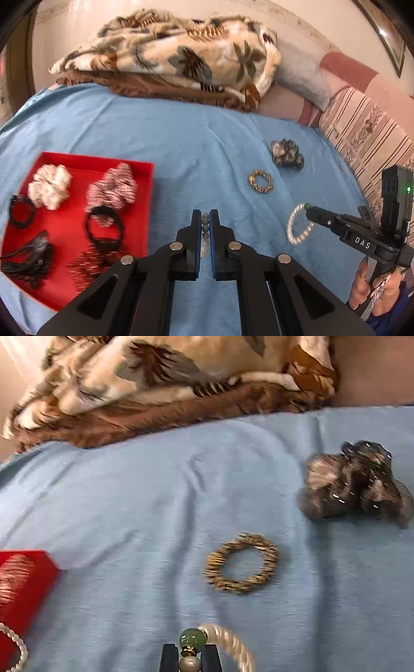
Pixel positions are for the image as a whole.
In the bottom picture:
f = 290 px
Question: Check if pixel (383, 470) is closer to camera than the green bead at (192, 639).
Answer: no

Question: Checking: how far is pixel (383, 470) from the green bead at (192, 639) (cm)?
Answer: 21.1 cm

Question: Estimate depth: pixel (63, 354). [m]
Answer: 0.713 m

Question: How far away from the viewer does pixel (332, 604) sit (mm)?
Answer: 185 mm

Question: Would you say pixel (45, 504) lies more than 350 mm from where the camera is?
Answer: yes

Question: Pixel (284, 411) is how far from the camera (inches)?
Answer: 18.6 in

